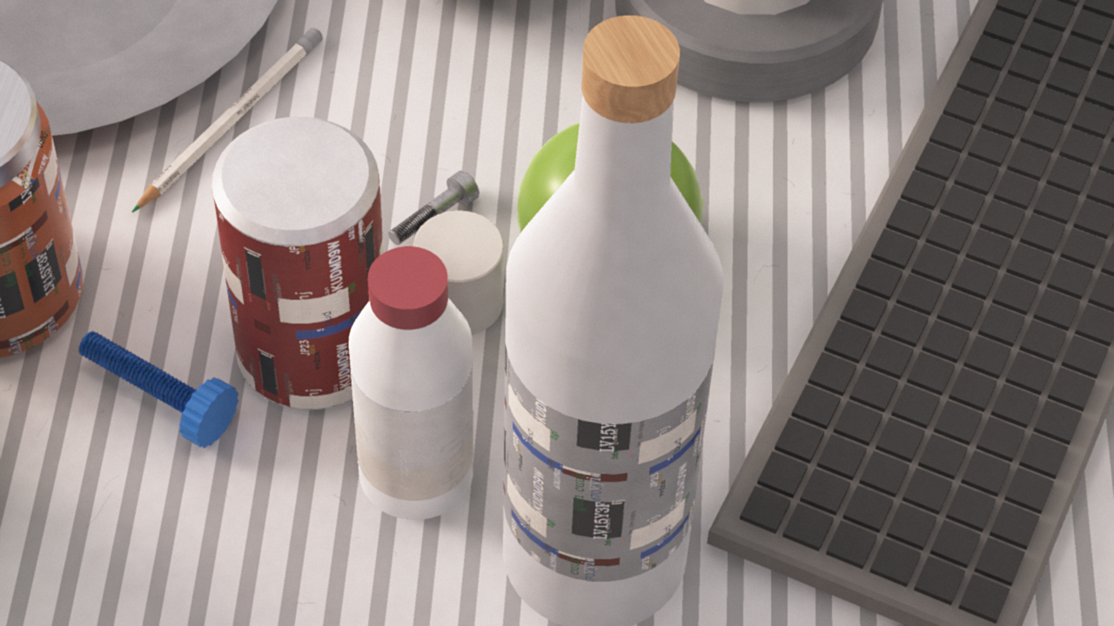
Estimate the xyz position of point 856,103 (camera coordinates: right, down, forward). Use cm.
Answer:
(14.3, -10.0, 112.0)

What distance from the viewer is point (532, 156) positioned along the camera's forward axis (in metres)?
1.096

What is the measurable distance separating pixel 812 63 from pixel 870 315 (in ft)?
0.464

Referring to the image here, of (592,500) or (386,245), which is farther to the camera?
(386,245)

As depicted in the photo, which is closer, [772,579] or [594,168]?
[594,168]

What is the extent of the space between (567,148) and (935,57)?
22.9 centimetres

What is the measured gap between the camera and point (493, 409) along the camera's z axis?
101.0cm

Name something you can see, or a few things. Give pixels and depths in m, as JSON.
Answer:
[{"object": "bottle", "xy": [412, 388], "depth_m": 0.900}]

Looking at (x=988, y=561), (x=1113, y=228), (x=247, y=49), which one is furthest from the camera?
(x=247, y=49)

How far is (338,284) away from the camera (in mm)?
939

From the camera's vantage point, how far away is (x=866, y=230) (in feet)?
3.464

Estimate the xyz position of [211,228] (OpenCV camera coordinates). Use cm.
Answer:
(-15.6, -3.8, 106.5)

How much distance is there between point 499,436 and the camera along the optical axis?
1002mm

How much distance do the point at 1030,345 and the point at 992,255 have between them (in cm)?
5.1

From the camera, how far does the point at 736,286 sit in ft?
3.454

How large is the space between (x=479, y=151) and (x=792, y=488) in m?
0.236

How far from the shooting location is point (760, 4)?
1100mm

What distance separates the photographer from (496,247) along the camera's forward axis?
1011 mm
